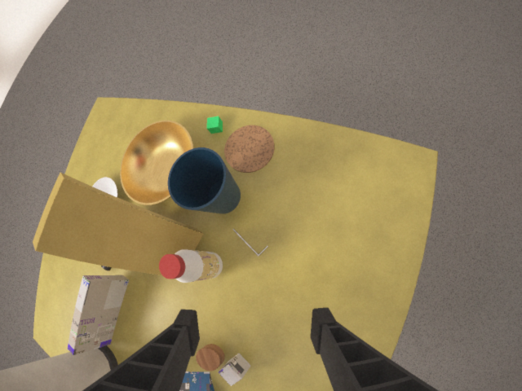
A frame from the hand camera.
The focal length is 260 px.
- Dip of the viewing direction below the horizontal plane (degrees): 72 deg
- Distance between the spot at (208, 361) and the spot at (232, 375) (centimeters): 5.7 cm
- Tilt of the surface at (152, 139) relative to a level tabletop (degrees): 54 deg
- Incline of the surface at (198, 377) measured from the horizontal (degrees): 29 deg
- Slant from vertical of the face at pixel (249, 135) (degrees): 90 deg
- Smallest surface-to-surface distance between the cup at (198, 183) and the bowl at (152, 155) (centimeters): 1.5 cm
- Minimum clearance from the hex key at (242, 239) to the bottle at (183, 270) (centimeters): 4.5 cm
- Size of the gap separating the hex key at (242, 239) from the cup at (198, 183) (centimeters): 2.7 cm
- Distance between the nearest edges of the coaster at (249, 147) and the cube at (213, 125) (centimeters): 2.0 cm
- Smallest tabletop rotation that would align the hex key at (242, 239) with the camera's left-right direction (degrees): 45 deg
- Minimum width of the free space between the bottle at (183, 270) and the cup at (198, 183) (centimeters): 5.3 cm
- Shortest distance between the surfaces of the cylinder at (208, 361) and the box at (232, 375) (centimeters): 0.8 cm
